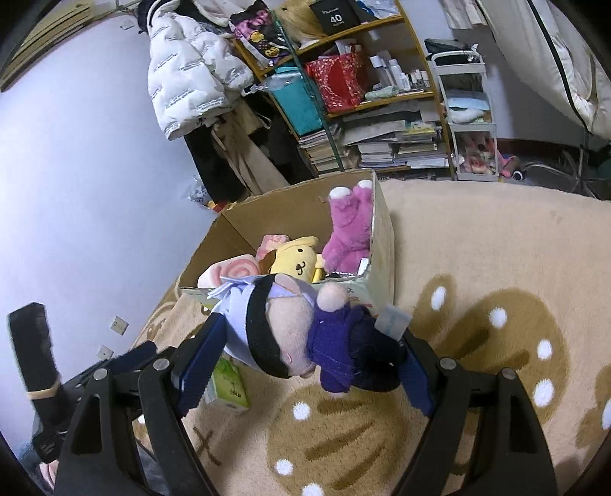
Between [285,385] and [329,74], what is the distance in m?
1.00

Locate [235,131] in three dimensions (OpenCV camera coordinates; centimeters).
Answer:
(-33.9, -59.9, 101.6)

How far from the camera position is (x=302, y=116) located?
0.90m

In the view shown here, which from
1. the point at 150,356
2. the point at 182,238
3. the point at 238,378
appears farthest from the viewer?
the point at 182,238

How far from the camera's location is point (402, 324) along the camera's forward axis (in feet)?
0.27

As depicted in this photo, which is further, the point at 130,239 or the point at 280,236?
the point at 130,239

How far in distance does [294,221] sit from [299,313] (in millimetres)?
248

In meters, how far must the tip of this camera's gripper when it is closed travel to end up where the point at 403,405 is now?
0.15

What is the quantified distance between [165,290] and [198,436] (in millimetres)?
1158

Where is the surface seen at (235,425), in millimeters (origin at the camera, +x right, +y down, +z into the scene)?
(-89, 221, 232)

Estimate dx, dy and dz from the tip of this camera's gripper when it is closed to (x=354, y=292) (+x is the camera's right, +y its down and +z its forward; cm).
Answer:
(3.7, -0.7, 4.5)

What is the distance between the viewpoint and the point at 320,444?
0.601ft

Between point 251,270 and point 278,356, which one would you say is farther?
point 251,270

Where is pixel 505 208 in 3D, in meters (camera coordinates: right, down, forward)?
(0.287, -0.063, 0.242)

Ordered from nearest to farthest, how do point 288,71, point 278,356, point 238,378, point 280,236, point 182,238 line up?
point 278,356 < point 238,378 < point 280,236 < point 288,71 < point 182,238

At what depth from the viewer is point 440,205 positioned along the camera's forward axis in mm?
309

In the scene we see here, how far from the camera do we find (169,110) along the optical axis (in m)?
0.69

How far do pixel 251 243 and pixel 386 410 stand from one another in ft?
1.07

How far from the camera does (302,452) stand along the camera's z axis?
184mm

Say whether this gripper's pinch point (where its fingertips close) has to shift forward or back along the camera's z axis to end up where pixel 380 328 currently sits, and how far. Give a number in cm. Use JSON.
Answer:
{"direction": "back", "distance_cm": 4.2}

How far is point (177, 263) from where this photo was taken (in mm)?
1237

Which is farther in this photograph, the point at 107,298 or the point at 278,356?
the point at 107,298

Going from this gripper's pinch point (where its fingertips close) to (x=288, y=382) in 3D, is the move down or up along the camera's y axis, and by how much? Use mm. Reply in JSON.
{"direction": "down", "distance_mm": 115}

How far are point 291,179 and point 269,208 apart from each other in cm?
99.4

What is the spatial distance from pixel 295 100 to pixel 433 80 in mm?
562

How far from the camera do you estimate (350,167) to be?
3.449 ft

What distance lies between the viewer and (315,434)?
194 mm
